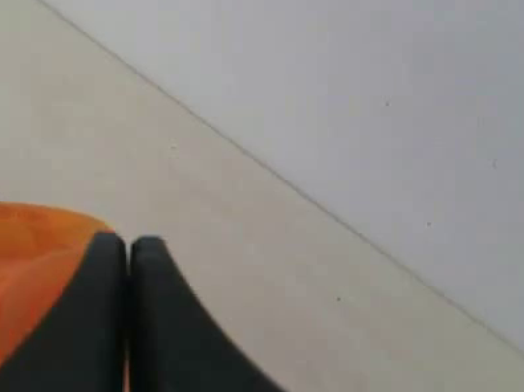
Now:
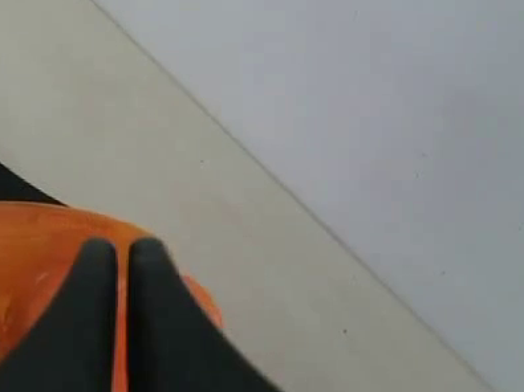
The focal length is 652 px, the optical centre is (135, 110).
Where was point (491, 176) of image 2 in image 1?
[450, 110]
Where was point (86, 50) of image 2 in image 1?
[41, 51]
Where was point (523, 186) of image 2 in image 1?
[482, 114]
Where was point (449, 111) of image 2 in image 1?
[397, 51]
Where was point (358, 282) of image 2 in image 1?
[340, 242]
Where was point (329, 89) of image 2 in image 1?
[280, 49]
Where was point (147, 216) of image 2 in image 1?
[118, 208]
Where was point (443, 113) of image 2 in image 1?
[393, 53]
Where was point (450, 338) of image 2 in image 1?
[439, 284]
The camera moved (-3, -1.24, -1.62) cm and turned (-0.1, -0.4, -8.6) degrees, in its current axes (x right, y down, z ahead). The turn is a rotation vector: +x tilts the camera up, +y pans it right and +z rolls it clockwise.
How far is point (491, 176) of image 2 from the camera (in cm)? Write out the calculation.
In image 1: (450, 110)
Lens distortion: small
Without the rotation = (450, 110) rotated by (0.1, 0.4, 8.6) degrees = (452, 156)
Shift in x = 452 - 491 = -39 px
Pixels from centre = 452 - 135 = 317 px
Depth = (focal length * move right - pixels from centre * move ahead) / shift = (652 * (-3) - 317 * (-1.62)) / (-39) = (-1956 - (-513.54)) / (-39) = -1442.46 / (-39) = 37.0 cm
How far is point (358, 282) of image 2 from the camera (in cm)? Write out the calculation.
In image 1: (340, 242)
Lens distortion: small
Without the rotation = (340, 242) rotated by (0.1, 0.4, 8.6) degrees = (323, 271)
Shift in x = 323 - 358 = -35 px
Pixels from centre = 323 - 135 = 188 px
Depth = (focal length * move right - pixels from centre * move ahead) / shift = (652 * (-3) - 188 * (-1.62)) / (-35) = (-1956 - (-304.56)) / (-35) = -1651.44 / (-35) = 47.2 cm
